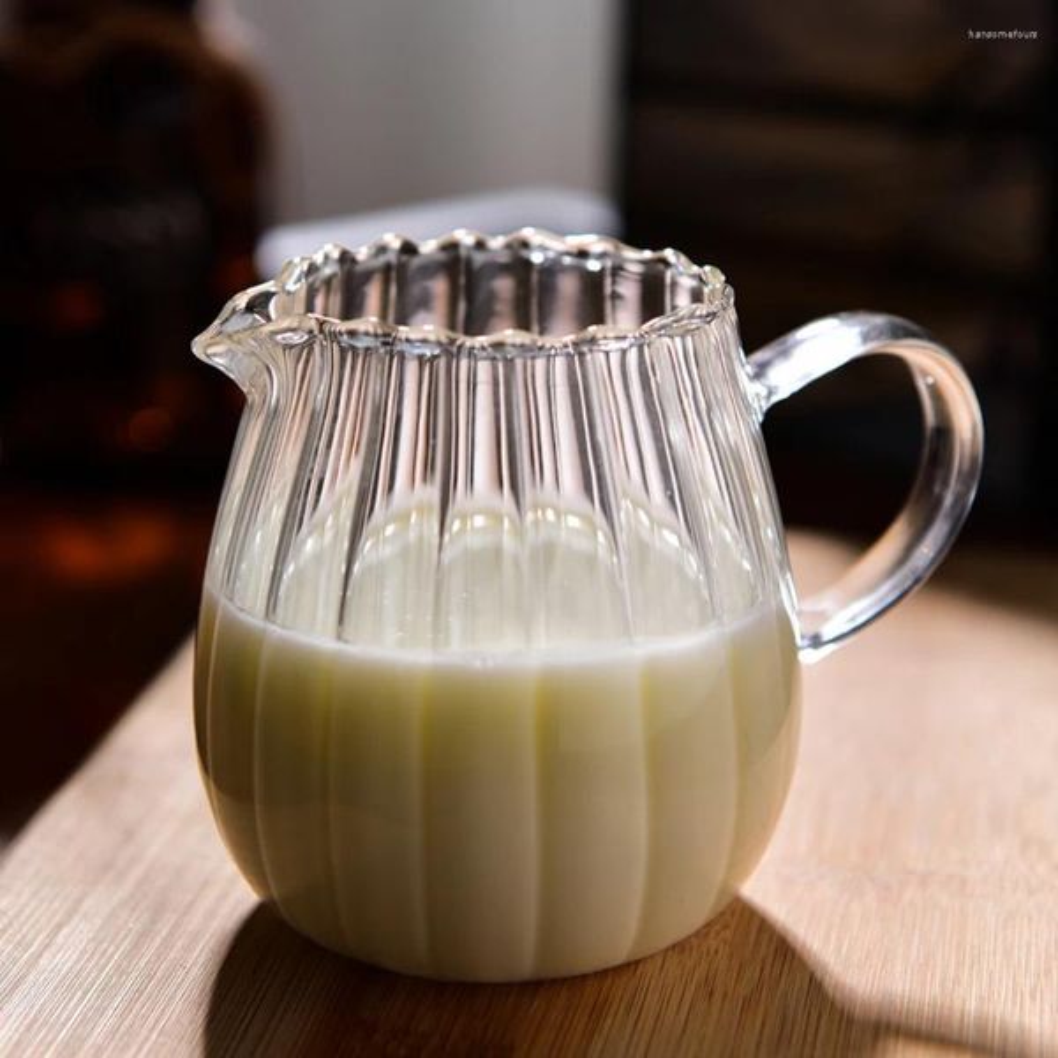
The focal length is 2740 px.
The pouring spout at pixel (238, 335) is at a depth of 35 centimetres.
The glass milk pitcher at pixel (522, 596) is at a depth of 34 centimetres.
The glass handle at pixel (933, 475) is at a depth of 39 centimetres.
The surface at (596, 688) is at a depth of 34 centimetres.
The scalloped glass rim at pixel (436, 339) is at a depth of 34 centimetres.
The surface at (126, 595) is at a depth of 56 centimetres.
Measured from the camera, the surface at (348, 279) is 39 centimetres away.
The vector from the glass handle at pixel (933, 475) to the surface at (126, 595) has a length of 22 centimetres.
